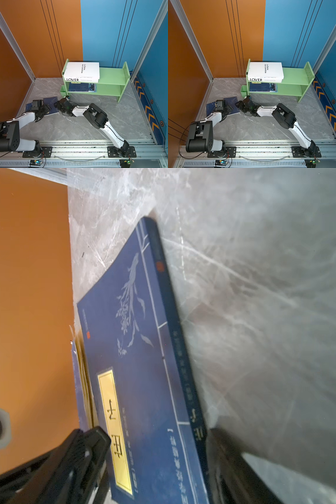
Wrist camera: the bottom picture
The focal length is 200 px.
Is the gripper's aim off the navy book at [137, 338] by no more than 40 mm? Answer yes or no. yes
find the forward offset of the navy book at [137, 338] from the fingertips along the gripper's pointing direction Around 58 mm to go.
